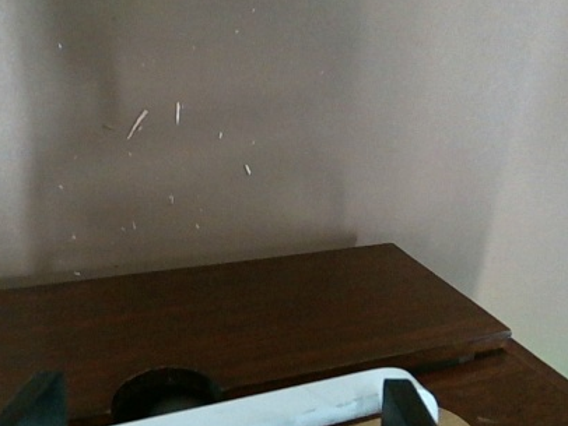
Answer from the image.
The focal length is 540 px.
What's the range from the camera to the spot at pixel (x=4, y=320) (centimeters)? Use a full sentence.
The spot at pixel (x=4, y=320) sits 23 cm from the camera.
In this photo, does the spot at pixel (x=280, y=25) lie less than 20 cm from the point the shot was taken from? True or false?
False.
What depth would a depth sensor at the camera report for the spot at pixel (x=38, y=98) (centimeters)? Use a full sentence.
From the viewpoint of this photo, the spot at pixel (x=38, y=98) is 24 cm away.
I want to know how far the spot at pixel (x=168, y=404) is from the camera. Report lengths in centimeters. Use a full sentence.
The distance from the camera to the spot at pixel (x=168, y=404) comes out to 20 cm.
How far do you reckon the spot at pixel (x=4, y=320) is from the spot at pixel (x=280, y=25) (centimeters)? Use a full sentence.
Measured in 3D, the distance from the spot at pixel (x=4, y=320) to the spot at pixel (x=280, y=25) is 19 cm.
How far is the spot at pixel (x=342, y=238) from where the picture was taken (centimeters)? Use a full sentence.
The spot at pixel (x=342, y=238) is at a depth of 34 cm.
